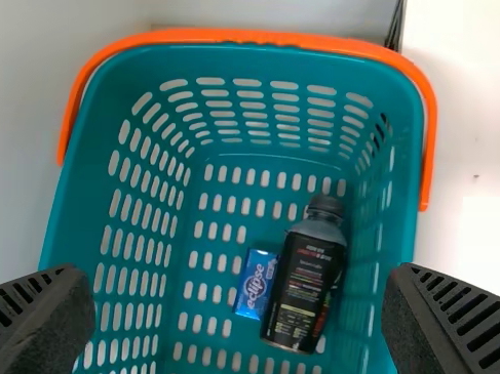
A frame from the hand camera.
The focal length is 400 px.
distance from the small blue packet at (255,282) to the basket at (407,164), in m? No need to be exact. around 0.23 m
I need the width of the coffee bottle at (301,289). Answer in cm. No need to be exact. around 7 cm
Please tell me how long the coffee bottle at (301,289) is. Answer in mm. around 162 mm
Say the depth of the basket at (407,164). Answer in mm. around 277 mm
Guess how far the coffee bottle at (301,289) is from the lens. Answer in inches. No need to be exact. around 16 in
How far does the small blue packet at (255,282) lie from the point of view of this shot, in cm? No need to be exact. around 45 cm
